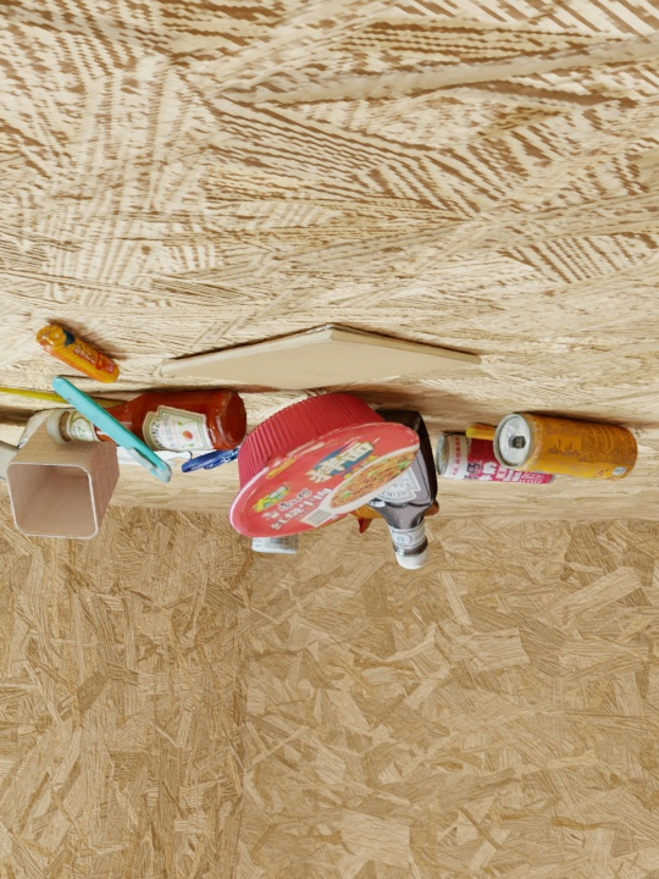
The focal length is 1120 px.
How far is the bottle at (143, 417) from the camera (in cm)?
108.4
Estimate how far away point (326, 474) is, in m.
1.026
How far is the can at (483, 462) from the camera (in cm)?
129.9
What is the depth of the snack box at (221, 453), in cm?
143.9
